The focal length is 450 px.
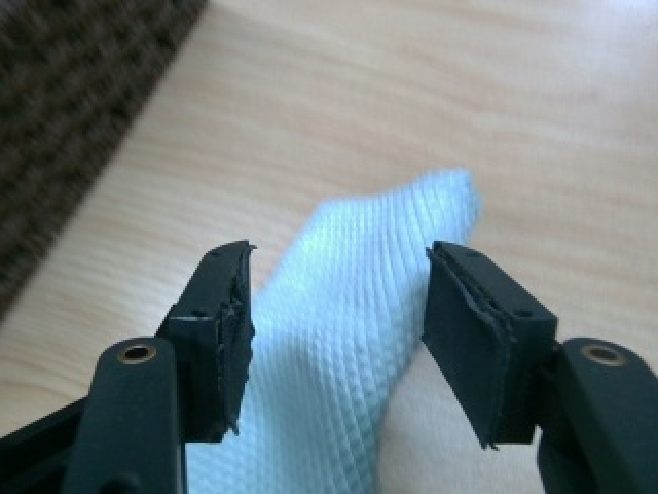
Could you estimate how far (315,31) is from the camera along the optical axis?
24.5 cm

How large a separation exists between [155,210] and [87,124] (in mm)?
43

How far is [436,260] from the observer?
3.82 inches

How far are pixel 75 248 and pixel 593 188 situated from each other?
218mm

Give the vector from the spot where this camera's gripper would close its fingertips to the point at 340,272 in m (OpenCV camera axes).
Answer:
(0.002, 0.003, 0.050)

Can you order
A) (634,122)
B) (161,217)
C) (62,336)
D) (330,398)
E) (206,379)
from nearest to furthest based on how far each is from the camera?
(206,379) < (330,398) < (62,336) < (161,217) < (634,122)

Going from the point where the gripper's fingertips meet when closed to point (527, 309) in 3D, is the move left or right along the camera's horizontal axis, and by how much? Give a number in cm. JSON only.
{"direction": "right", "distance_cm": 3.0}

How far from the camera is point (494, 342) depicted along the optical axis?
74mm

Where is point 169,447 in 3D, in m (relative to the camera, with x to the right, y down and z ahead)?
(-0.018, 0.022, 0.049)

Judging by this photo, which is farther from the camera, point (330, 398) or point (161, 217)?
point (161, 217)

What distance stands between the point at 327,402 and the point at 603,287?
118mm

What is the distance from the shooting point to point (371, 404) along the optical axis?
0.139 m

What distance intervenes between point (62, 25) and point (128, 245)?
0.268 ft

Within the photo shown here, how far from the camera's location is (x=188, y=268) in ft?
0.560

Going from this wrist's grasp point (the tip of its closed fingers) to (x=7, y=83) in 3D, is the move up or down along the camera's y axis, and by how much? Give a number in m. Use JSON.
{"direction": "up", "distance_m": 0.058}

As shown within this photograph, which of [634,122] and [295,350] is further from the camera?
[634,122]

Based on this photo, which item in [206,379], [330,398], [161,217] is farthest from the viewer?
[161,217]

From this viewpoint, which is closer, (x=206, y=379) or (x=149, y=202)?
(x=206, y=379)

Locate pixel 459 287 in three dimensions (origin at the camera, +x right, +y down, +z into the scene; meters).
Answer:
(0.024, 0.007, 0.085)

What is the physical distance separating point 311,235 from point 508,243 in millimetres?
79

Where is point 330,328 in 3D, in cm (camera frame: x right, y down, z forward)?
(0.0, 2.6, 14.4)

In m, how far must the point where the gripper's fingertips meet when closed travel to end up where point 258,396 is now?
0.052

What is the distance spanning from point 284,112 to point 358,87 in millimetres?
40

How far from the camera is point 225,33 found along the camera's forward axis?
0.792ft

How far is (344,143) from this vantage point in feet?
0.674

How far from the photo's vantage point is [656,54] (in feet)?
0.800

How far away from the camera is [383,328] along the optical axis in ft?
0.460
